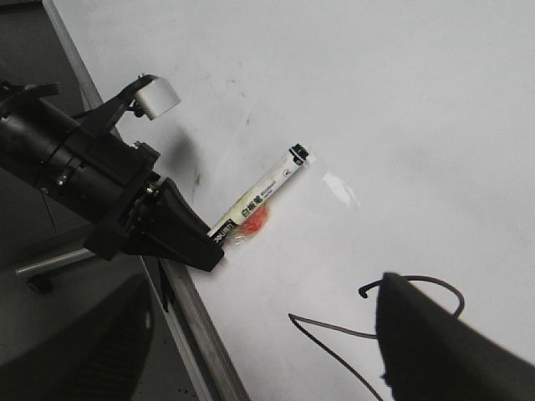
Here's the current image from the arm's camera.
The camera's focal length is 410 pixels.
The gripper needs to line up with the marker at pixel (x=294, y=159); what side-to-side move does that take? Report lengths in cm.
right: 2.0
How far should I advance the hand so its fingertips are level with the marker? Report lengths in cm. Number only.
19.6
